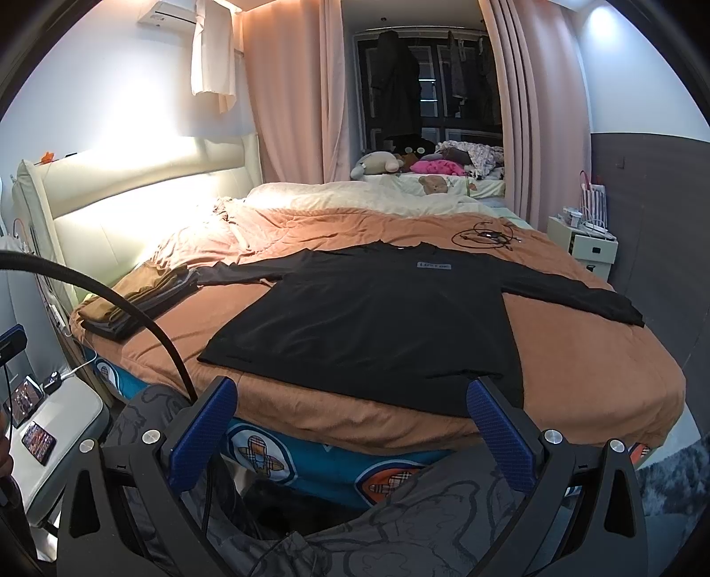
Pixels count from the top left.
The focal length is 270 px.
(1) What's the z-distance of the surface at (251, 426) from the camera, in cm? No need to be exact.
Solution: 42 cm
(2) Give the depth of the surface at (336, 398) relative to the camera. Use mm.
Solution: 337 mm
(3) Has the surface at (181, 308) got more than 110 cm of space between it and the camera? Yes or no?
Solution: No
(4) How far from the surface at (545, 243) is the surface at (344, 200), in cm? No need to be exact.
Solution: 98 cm
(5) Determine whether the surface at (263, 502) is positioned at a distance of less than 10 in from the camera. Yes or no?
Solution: No
